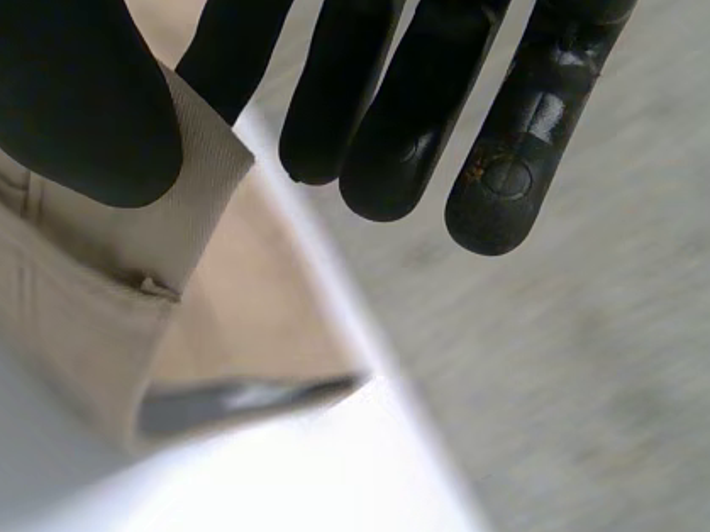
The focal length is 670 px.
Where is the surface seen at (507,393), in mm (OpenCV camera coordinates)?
(122, 103, 562)

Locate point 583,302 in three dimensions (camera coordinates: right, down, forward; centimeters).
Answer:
(17.7, 2.8, 54.2)

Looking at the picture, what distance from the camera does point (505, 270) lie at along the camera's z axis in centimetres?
55.8

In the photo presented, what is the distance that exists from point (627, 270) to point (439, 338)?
0.507ft

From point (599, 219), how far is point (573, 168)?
44 mm

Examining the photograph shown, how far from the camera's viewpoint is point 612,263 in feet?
1.75

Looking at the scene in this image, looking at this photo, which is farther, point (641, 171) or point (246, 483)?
point (641, 171)

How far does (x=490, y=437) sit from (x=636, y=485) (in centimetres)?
11.0

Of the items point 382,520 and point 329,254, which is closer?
point 382,520

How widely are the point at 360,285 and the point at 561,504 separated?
23.6 centimetres

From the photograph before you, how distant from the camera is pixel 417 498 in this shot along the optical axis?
541mm

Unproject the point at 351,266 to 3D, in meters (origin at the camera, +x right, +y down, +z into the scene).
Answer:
(-0.004, 0.000, 0.596)

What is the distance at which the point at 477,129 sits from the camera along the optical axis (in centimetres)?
56.1

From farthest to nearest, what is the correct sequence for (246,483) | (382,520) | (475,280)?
(475,280), (382,520), (246,483)

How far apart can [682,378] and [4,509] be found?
0.47 metres

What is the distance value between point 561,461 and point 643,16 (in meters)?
0.35

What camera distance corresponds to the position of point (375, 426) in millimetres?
537

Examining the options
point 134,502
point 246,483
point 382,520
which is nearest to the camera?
point 134,502

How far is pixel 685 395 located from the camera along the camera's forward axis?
0.52 m

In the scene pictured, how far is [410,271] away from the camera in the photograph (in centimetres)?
58.1

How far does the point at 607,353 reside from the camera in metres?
0.54

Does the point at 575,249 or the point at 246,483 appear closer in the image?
the point at 246,483

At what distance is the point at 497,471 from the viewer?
1.858ft
